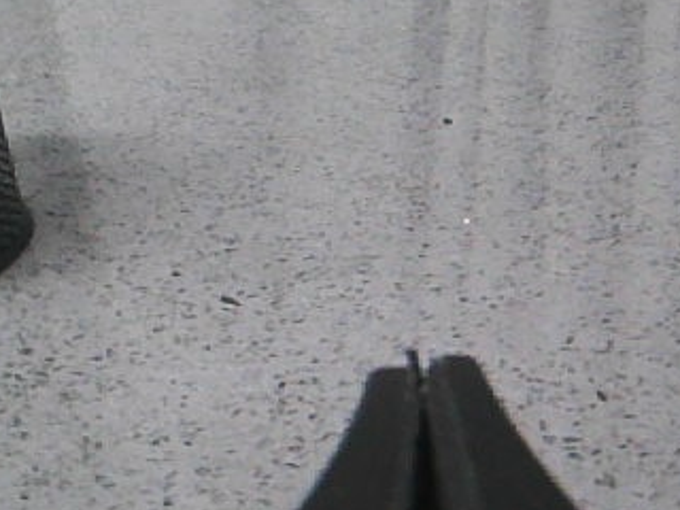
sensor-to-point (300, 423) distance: 9.3 inches
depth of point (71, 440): 9.4 inches
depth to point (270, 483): 8.7 inches
